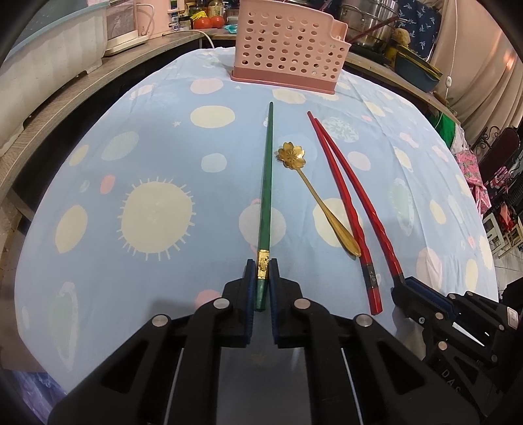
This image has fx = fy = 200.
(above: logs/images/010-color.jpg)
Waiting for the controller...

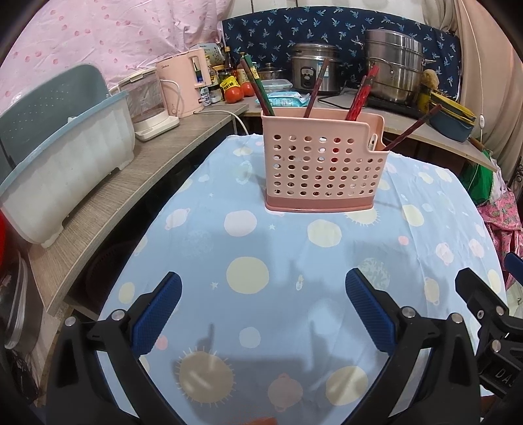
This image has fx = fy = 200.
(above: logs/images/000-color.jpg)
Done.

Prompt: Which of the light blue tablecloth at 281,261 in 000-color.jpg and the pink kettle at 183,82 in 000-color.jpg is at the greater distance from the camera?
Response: the pink kettle

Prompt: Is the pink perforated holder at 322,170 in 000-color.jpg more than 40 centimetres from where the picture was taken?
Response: nope

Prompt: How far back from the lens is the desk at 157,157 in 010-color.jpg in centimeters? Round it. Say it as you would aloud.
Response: seventeen centimetres

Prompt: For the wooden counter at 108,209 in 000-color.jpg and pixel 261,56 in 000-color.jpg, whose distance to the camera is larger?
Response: pixel 261,56 in 000-color.jpg

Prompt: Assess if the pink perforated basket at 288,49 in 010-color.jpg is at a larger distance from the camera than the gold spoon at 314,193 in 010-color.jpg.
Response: yep

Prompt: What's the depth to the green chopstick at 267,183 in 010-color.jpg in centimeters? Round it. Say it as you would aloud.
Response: seventeen centimetres

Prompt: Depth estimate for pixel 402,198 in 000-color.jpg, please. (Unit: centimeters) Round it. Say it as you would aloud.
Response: thirty-one centimetres

